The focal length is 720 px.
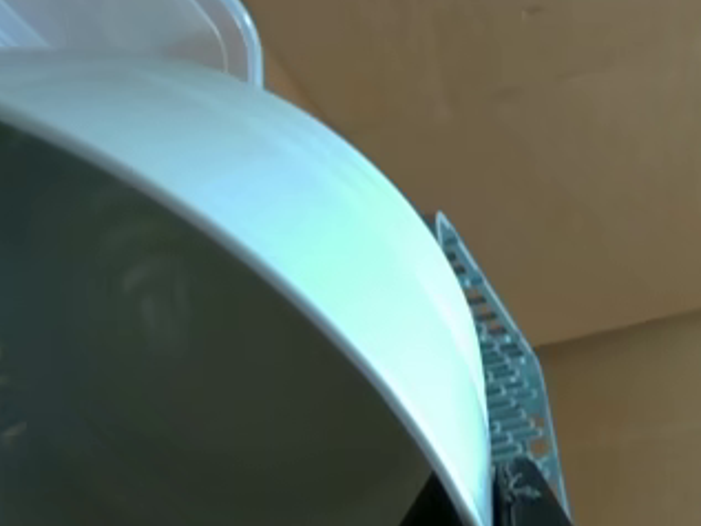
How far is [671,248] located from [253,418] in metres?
0.952

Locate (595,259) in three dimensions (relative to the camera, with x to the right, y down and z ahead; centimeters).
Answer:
(35.3, -0.4, 99.4)

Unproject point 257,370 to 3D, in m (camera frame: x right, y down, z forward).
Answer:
(-0.017, 0.020, 0.144)

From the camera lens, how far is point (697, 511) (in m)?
1.087

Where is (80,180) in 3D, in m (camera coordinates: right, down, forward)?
(-0.044, -0.014, 0.129)

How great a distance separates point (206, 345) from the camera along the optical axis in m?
0.146

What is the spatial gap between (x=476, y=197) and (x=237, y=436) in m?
0.747

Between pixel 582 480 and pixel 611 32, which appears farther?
pixel 582 480

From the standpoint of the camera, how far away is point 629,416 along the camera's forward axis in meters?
1.184

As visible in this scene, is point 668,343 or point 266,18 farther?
point 668,343

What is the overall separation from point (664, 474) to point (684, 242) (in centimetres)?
42.3

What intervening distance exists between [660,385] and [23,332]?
121.3cm

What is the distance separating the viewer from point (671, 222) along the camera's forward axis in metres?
0.910

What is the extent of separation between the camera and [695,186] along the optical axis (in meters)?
0.837

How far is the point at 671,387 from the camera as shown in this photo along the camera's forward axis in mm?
1171

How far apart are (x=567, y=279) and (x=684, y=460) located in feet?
1.265

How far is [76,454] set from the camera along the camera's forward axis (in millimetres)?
144

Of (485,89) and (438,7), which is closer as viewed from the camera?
(438,7)

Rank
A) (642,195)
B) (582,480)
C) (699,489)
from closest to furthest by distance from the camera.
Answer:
1. (642,195)
2. (699,489)
3. (582,480)

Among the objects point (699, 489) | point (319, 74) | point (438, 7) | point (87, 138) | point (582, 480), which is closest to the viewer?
point (87, 138)

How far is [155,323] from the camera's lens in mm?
146

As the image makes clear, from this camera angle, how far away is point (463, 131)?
29.77 inches
